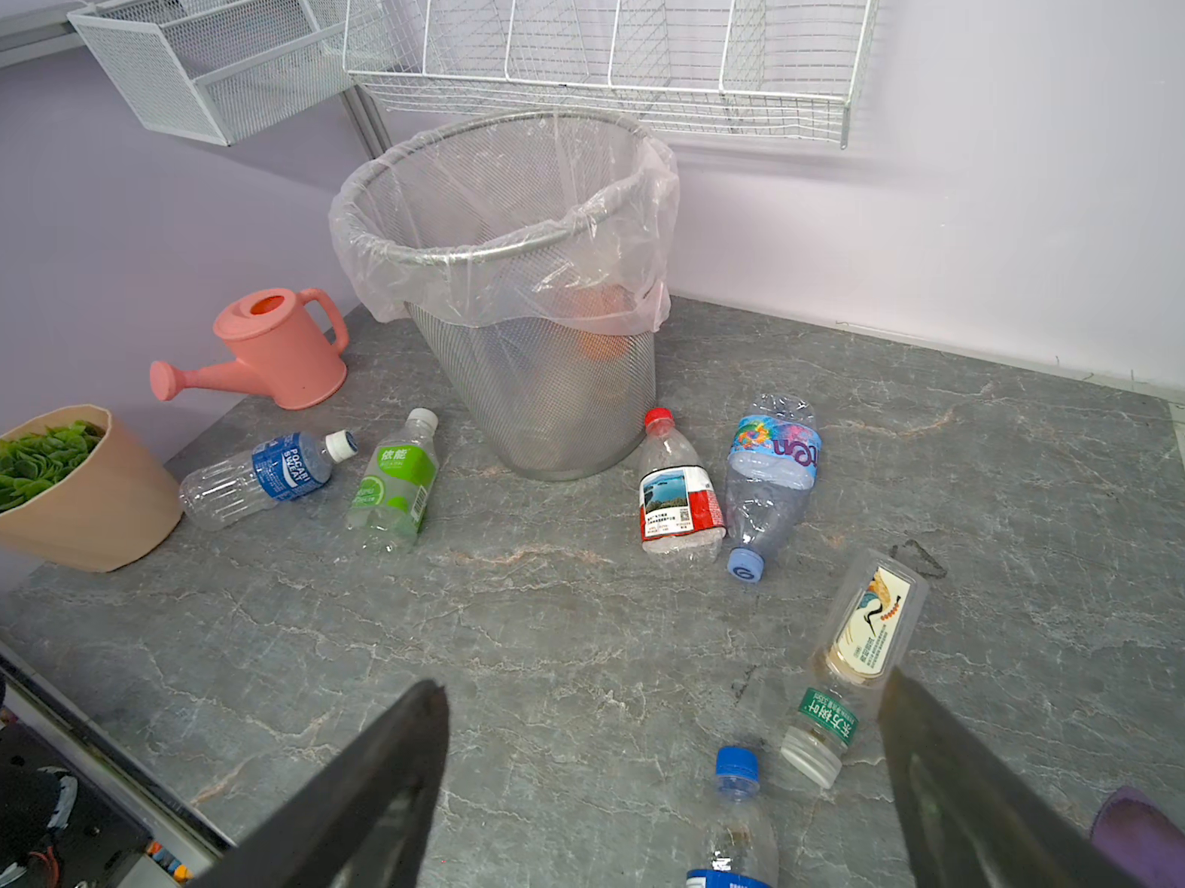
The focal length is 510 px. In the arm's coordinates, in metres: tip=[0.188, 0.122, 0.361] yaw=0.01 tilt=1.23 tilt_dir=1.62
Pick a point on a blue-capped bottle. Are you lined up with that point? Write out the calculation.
Blue-capped bottle: pixel (773, 457)
Spot straight below the gripper: (708, 882)
Error right in the image ≈ 0.083 m
Error up in the image ≈ 0.301 m
Image right, in the arm's axes = (cos(yaw), sin(yaw)) = (cos(0.01), sin(0.01)) = (1.000, 0.010)
Image up, in the arm's axes = (-sin(yaw), cos(yaw)) = (-0.010, 1.000)
Move = error right · image right + error up · image up = 0.083 · (1.000, 0.010) + 0.301 · (-0.010, 1.000) = (0.080, 0.302) m
New position = tip + move = (0.188, 0.122) + (0.080, 0.302) = (0.268, 0.424) m
Distance to move = √(0.080² + 0.302²) = 0.312 m
Lined up (within 0.02 m)? 0.312 ≥ 0.02, so no
